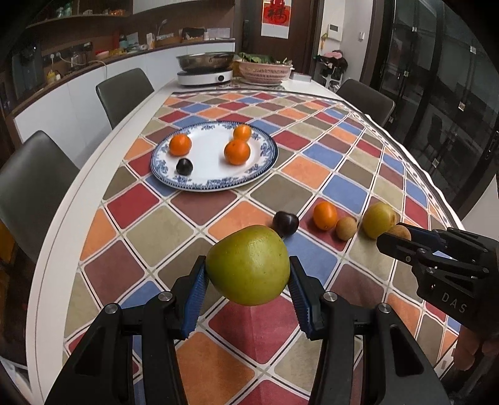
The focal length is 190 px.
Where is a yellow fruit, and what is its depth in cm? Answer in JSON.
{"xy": [380, 217], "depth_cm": 19.3}
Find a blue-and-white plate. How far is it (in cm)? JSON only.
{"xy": [212, 173], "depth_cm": 27.8}
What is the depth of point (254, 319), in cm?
15.6
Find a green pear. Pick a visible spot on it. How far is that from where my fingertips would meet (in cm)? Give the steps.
Where the fingertips would meet: pixel (247, 261), depth ≈ 13.1 cm
Green pear: pixel (248, 264), depth ≈ 8.8 cm
Forward = object depth - fingertip depth = 8.8 - 13.1 = -4.3 cm
Right of the fingertips ≈ 0.1 cm
Down from the fingertips ≈ -1.0 cm
Total distance = √(forward² + right² + down²) = √((-4.3)² + 0.1² + (-1.0)²) = 4.4 cm
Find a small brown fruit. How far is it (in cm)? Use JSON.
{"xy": [399, 231], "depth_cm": 12.9}
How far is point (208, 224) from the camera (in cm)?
22.3
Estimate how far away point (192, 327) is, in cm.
7.3
